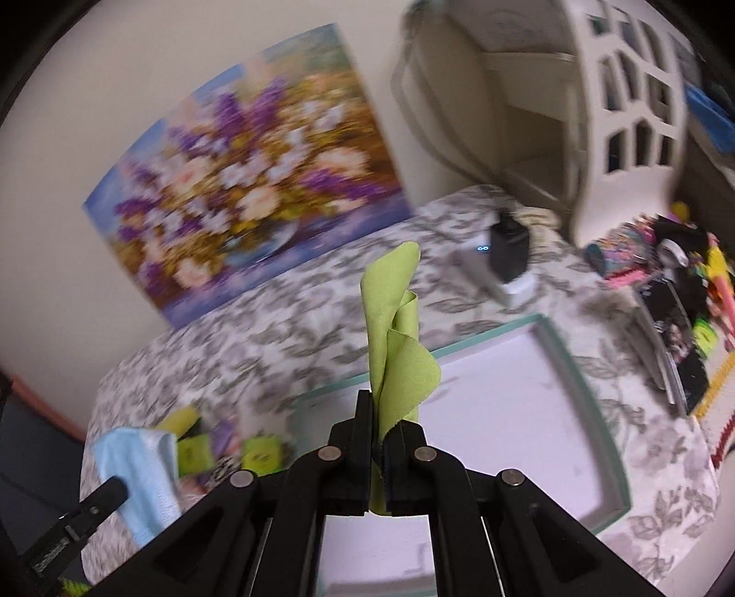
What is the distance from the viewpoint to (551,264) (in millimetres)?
330

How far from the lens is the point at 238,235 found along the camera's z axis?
45.1cm

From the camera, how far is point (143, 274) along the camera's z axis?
1.464ft

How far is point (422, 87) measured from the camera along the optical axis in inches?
14.81

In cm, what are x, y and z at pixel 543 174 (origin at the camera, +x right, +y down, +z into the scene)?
(35.7, -31.2, 45.1)

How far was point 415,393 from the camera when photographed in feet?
0.321

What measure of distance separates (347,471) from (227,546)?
1.64 inches

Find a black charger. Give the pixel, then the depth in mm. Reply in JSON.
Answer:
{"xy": [506, 257], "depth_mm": 274}

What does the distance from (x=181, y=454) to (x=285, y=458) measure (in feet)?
0.438

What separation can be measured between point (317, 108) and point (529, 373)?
466 mm

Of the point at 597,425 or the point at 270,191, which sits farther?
the point at 270,191

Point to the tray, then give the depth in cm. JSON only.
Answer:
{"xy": [570, 363], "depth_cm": 22.6}

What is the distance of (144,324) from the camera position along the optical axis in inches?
22.01

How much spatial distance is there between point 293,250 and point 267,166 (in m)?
0.162

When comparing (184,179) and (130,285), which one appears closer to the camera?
(184,179)

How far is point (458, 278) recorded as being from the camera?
368mm

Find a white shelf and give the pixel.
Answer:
[620,92]

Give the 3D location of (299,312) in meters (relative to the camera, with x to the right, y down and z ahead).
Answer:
(-0.114, -0.018, 0.430)

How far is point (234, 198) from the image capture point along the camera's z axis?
0.407 m

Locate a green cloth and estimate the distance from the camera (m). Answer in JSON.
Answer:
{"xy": [395, 340], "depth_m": 0.115}

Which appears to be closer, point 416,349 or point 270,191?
point 416,349
